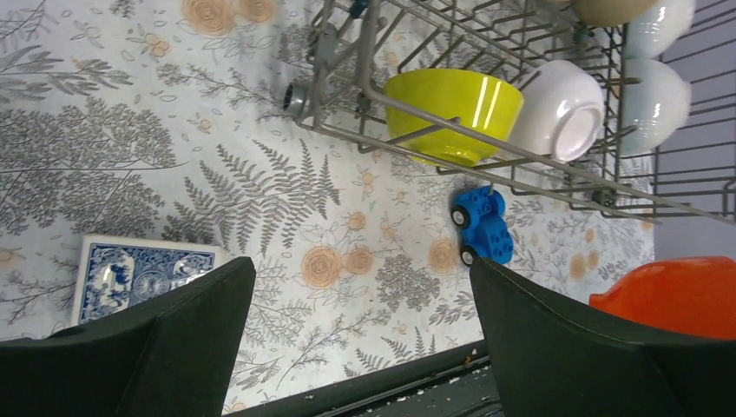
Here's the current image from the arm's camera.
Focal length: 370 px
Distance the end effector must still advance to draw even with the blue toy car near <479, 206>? 19.7 cm
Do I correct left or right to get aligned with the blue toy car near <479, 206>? Right
